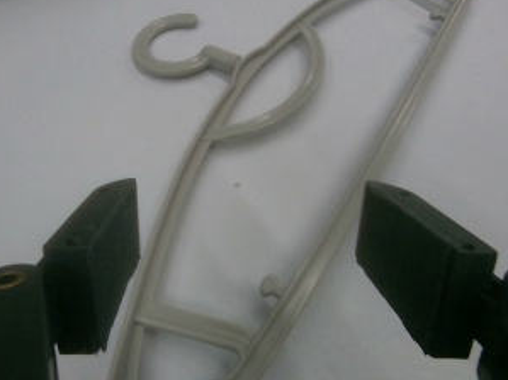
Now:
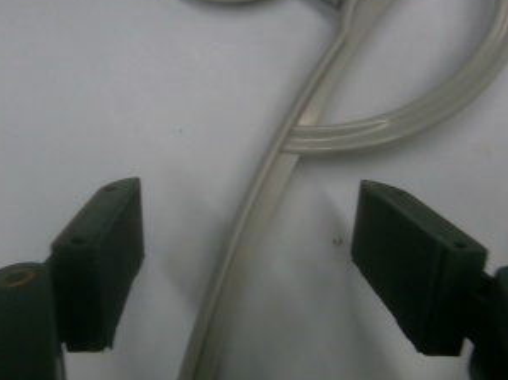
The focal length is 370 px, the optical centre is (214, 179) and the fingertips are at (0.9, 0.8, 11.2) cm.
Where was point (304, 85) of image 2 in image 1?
[214, 109]
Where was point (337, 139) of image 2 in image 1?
[236, 130]
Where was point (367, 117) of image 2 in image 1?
[254, 117]
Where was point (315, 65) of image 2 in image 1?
[220, 101]
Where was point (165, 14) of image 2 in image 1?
[138, 84]
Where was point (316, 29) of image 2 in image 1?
[221, 86]
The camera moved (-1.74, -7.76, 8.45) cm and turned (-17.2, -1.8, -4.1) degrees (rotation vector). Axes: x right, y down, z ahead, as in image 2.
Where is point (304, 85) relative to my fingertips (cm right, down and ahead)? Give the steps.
Same point in image 1: (214, 109)
Lens distortion: small
Corrected for the turn = (214, 109) rotated by (17.2, 1.8, 4.1) degrees = (236, -16)
Disparity in y = -16 - 85 = -101 px
Pixels from centre = -16 - 179 = -195 px
Depth = (focal length * move down - pixels from centre * move ahead) / disparity = (370 * (-7.76) - (-195) * 8.45) / (-101) = (-2871.2 - (-1647.75)) / (-101) = -1223.45 / (-101) = 12.1 cm
Right of the camera = (x - centre x) * depth / focal length = (304 - 214) * 12.1 / 370 = 2.9 cm
Down from the camera = (y - centre y) * depth / focal length = (85 - 179) * 12.1 / 370 = -3.1 cm
Offset = (right, down, depth) - fingertips = (2.9, -3.1, 12.1) - (0.9, 0.8, 11.2) = (2.0, -3.9, 0.9) cm
Would closing now pinch that exact spot? no
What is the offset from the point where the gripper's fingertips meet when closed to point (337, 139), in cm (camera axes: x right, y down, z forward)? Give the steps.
Same point in image 1: (236, 130)
Lens distortion: small
Corrected for the turn = (236, 130) rotated by (17.2, 1.8, 4.1) degrees = (258, 11)
Disparity in y = 11 - 139 = -128 px
Pixels from centre = 11 - 179 = -168 px
Depth = (focal length * move down - pixels from centre * move ahead) / disparity = (370 * (-7.76) - (-168) * 8.45) / (-128) = (-2871.2 - (-1419.6)) / (-128) = -1451.6 / (-128) = 11.3 cm
Right of the camera = (x - centre x) * depth / focal length = (337 - 214) * 11.3 / 370 = 3.8 cm
Down from the camera = (y - centre y) * depth / focal length = (139 - 179) * 11.3 / 370 = -1.2 cm
Offset = (right, down, depth) - fingertips = (3.8, -1.2, 11.3) - (0.9, 0.8, 11.2) = (2.9, -2.0, 0.1) cm
Would closing now pinch that exact spot? no
